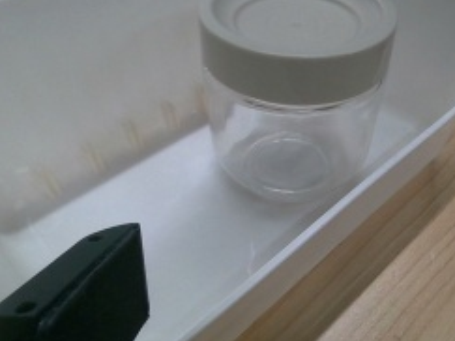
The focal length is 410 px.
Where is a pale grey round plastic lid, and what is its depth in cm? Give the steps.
Location: (298, 45)
Endpoints: (203, 48), (390, 48)
Span in the image = 390 - 203 = 187 px
Real span: about 6.9 cm
Depth = focal length * real span / span in the image = 410 * 6.9 / 187 = 15.1 cm
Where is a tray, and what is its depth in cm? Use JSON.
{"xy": [53, 148], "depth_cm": 19.5}
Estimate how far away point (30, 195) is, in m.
0.196
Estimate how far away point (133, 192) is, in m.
0.215
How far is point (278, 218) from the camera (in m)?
0.208
